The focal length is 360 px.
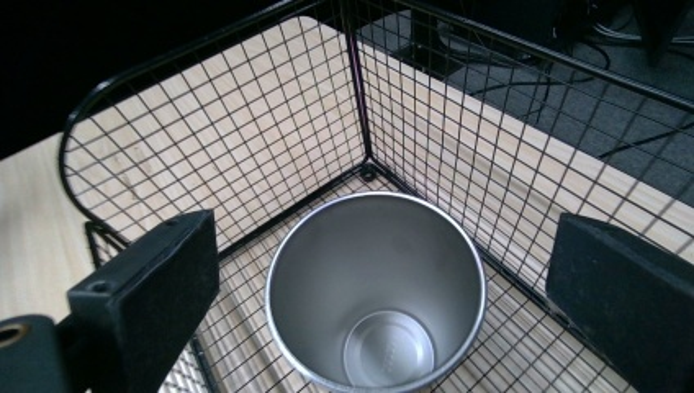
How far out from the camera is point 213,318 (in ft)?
0.862

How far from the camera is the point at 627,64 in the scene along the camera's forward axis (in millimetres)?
1328

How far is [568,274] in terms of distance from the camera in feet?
0.268

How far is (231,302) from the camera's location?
26.8cm

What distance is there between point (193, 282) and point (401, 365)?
179 millimetres

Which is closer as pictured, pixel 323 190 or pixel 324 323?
pixel 324 323

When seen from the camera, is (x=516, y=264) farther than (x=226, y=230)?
No

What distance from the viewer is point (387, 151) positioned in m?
0.338

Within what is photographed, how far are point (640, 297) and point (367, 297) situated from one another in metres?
0.172

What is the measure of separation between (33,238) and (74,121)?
0.257 metres

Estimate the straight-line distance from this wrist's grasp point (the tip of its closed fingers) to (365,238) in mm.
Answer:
73

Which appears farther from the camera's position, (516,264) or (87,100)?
(516,264)

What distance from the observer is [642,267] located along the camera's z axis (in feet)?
0.206

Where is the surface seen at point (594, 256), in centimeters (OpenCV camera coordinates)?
(5.1, 1.2, 7.3)

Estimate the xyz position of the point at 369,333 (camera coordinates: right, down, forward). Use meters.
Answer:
(0.015, 0.090, 0.234)

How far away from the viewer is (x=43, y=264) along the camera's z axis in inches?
12.77

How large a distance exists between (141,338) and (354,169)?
27.5 centimetres

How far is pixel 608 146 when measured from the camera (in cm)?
106.5

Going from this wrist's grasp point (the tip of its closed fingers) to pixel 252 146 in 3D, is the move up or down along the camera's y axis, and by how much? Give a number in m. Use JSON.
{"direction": "up", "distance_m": 0.059}

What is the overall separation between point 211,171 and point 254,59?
197 mm

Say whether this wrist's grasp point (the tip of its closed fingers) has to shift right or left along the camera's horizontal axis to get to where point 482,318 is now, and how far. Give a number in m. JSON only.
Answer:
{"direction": "right", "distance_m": 0.037}

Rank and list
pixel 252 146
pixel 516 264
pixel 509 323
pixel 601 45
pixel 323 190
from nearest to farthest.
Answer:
1. pixel 509 323
2. pixel 516 264
3. pixel 323 190
4. pixel 252 146
5. pixel 601 45

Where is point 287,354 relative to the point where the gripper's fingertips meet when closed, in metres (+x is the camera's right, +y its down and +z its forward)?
(-0.029, 0.048, 0.010)

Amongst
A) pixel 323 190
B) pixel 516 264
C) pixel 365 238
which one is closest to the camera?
pixel 365 238

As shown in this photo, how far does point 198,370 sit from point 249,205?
0.141 metres

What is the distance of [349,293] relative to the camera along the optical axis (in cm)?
21.2

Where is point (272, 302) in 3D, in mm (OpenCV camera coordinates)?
(-29, 41, 138)
